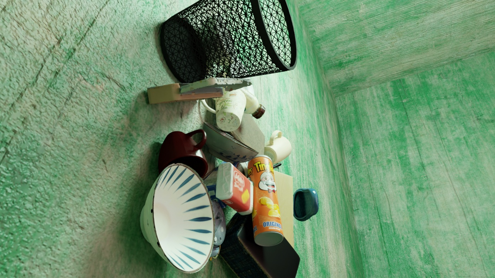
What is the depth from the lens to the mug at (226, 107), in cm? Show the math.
Opposite edges: (201, 102), (243, 88)
Physical span across the line of sight ≈ 10.9 cm
Apparent span = √((243 - 201)² + (102 - 88)²) = 44 px
Focal length ≈ 350 px
Depth = focal length · physical span / apparent span = 350 · 10.9 / 44 = 86.7 cm
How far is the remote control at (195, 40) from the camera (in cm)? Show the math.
Opposite edges: (188, 20), (201, 66)
Physical span across the line of sight ≈ 12.1 cm
Apparent span = √((201 - 188)² + (66 - 20)²) = 48 px
Depth = focal length · physical span / apparent span = 350 · 12.1 / 48 = 88.2 cm
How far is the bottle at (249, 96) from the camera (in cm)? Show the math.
Opposite edges: (215, 78), (262, 115)
Physical span across the line of sight ≈ 16.1 cm
Apparent span = √((262 - 215)² + (115 - 78)²) = 60 px
Depth = focal length · physical span / apparent span = 350 · 16.1 / 60 = 93.9 cm
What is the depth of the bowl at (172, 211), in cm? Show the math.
Opposite edges: (181, 163), (181, 271)
Physical span across the line of sight ≈ 17.9 cm
Apparent span = 271 - 163 = 108 px
Depth = focal length · physical span / apparent span = 350 · 17.9 / 108 = 58.0 cm
